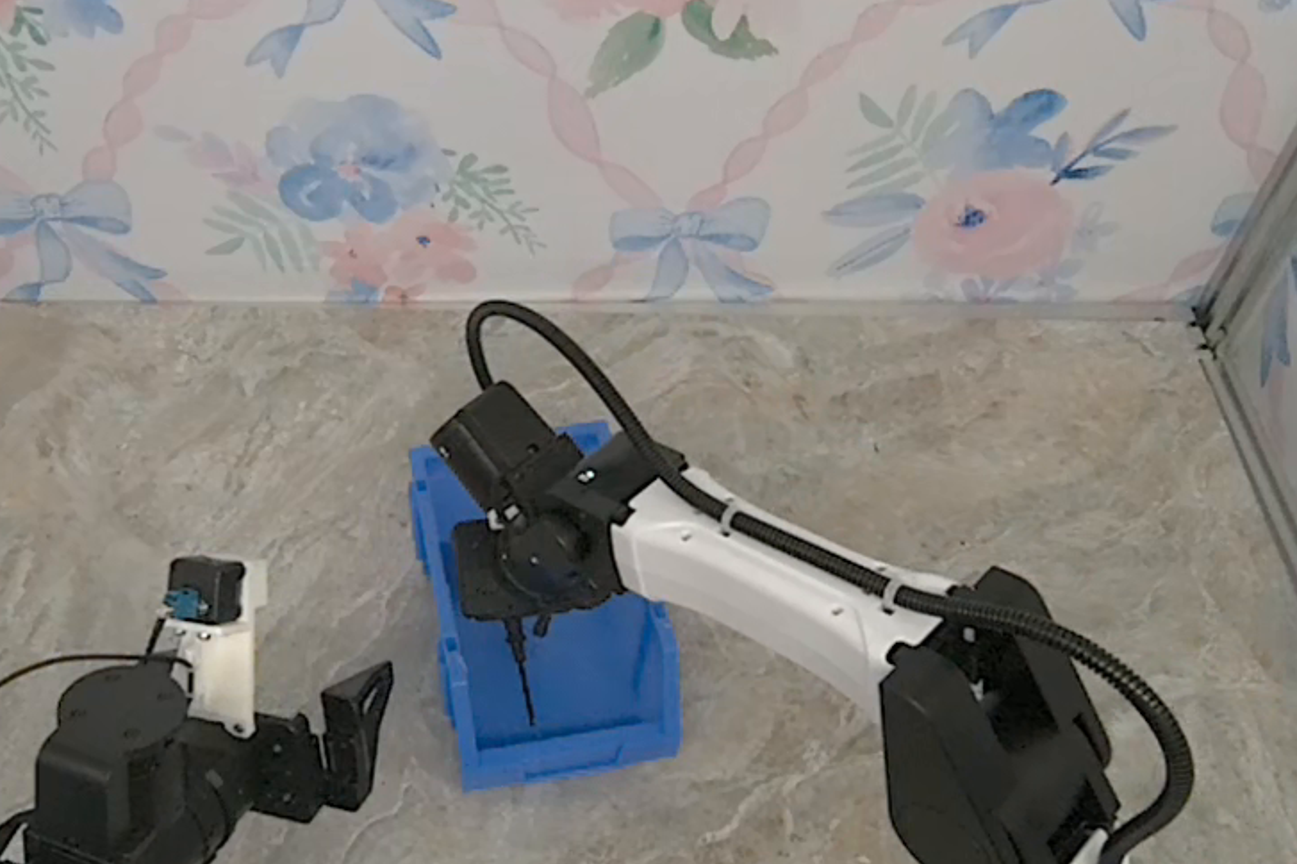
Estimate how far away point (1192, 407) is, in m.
1.158
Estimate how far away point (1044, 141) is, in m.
1.125
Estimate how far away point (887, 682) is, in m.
0.577
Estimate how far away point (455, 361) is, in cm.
119.5
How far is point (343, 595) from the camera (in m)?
1.040
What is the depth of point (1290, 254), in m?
1.164
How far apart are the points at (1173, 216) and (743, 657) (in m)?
0.577
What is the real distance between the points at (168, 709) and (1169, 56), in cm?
91.7
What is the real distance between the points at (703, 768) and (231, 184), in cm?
62.8
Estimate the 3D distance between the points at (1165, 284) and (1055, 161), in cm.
20.4
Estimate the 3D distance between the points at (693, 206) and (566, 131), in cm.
14.1
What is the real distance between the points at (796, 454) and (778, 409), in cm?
4.9
